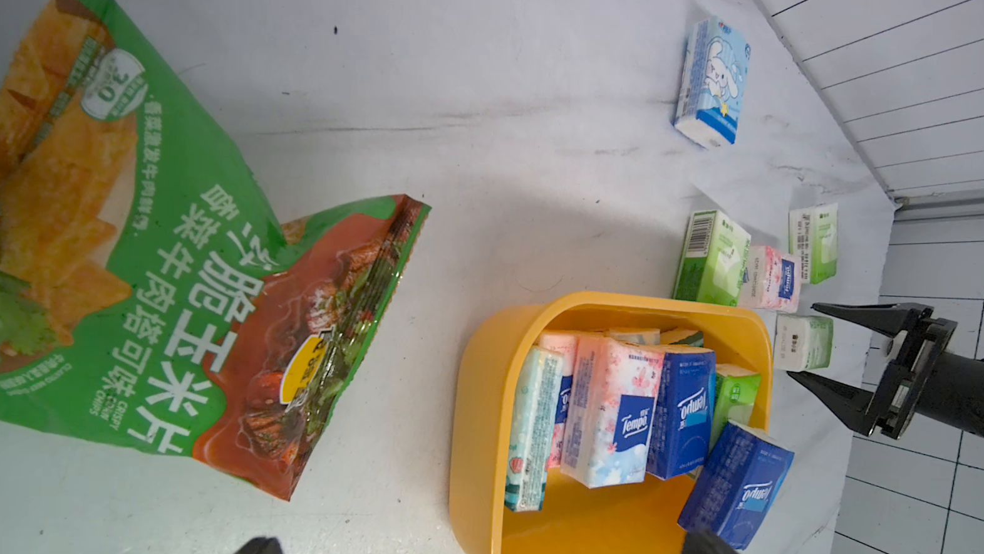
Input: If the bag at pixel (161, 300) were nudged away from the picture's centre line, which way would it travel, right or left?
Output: Left.
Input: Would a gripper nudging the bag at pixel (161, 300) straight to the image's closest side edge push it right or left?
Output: Left.
